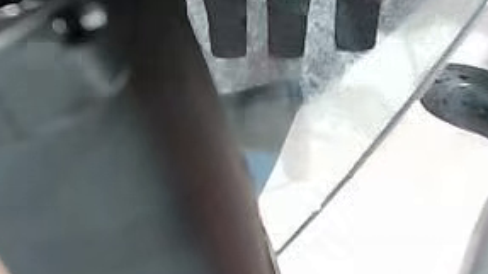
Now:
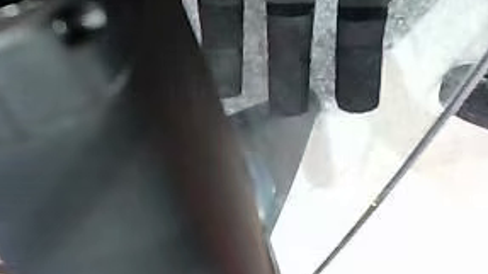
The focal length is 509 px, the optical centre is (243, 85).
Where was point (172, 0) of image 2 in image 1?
on the gripper
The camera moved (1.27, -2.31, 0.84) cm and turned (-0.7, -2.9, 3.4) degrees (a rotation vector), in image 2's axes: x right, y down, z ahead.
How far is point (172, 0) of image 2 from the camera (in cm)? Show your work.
In image 1: it moves with the camera, so can't triangulate
Depth by eye ≈ 6.3 cm
